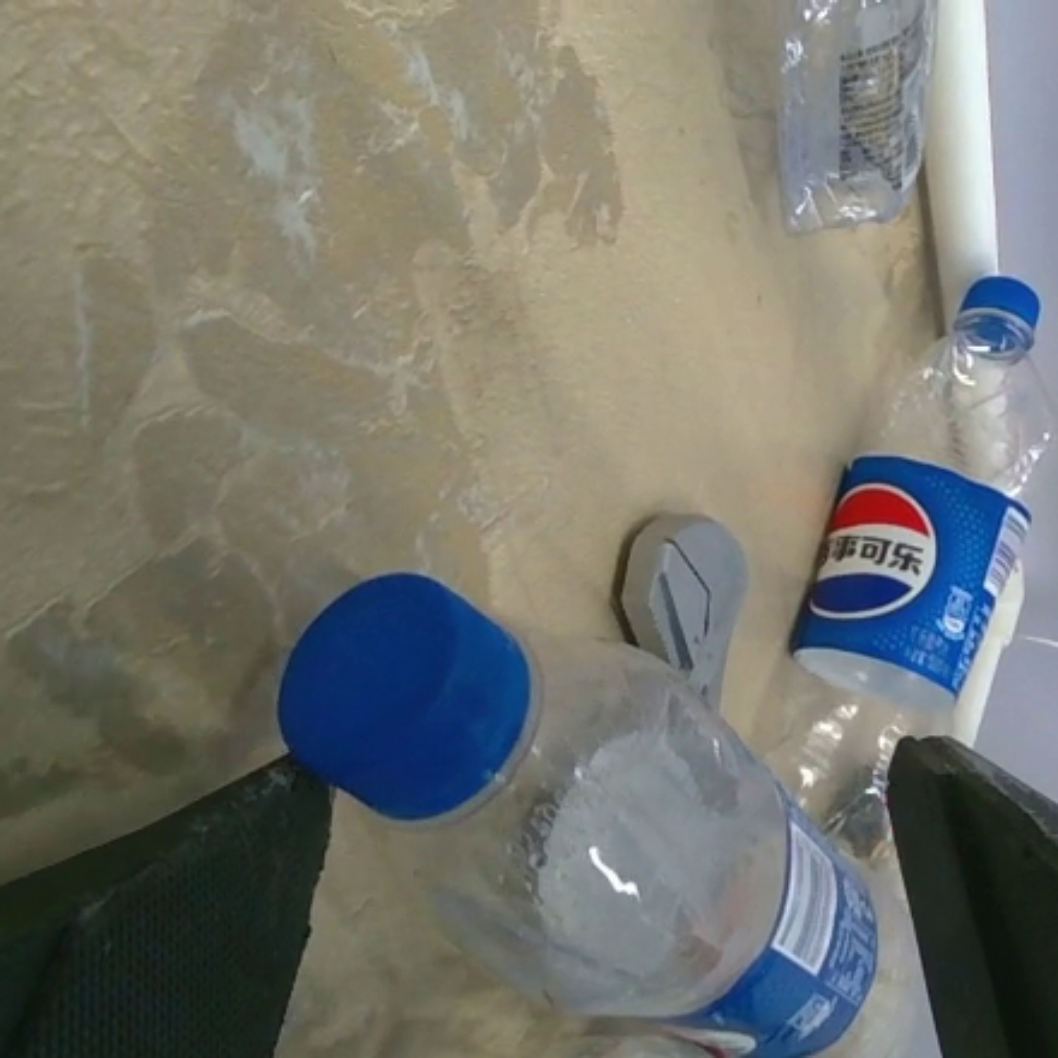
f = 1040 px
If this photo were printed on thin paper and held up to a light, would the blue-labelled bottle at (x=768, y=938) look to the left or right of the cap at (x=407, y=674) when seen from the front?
right
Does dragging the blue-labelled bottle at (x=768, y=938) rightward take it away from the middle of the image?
yes
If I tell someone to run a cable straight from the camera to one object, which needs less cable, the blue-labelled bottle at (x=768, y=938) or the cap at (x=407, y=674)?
the cap
